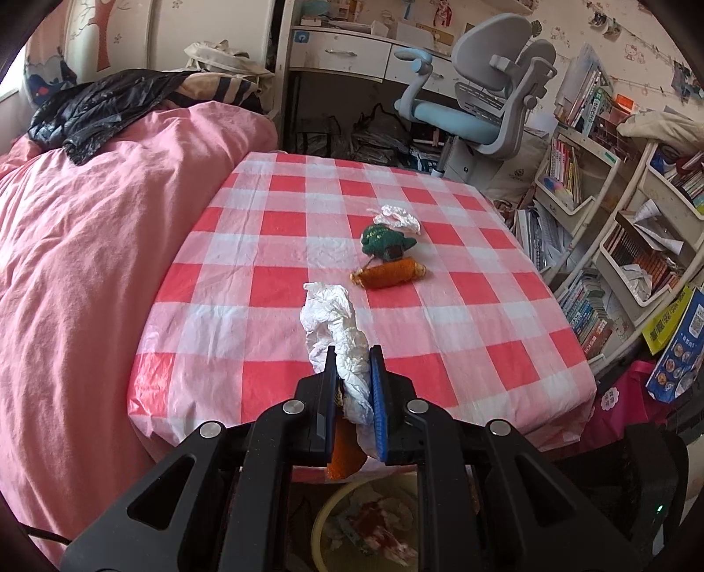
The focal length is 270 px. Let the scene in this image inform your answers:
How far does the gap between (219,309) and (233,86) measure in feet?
2.205

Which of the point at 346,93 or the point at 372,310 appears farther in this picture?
the point at 346,93

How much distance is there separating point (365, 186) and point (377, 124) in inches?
49.33

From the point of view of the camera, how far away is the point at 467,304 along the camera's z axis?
0.923 feet

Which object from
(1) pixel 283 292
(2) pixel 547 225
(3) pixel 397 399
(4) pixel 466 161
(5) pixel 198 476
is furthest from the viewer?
(4) pixel 466 161

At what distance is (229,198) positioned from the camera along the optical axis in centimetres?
34.0

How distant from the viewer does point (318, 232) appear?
0.322 meters

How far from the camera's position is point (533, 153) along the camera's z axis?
766 mm

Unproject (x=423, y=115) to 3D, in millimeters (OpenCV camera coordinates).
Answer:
(232, -537, 713)

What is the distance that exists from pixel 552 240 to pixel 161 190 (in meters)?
1.160

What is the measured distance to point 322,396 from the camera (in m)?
0.081

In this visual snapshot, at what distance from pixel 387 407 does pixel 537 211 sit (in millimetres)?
1100

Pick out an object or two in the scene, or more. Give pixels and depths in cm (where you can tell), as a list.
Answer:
- crumpled white tissue [335,326]
- red-and-white checked table [273,247]: 29.0 cm
- orange knitted toy [392,273]: 27.6 cm
- green knitted toy [385,240]: 28.8 cm
- desk chair [475,101]: 62.3 cm
- yellow trash bin [323,516]: 23.7 cm

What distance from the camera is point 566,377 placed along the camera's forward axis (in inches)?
8.70

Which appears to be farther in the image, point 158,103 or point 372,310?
point 158,103

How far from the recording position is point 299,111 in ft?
4.566

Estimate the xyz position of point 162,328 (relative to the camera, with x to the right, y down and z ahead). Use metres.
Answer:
(-0.159, 0.036, 0.188)

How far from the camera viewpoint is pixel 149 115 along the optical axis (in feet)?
1.225
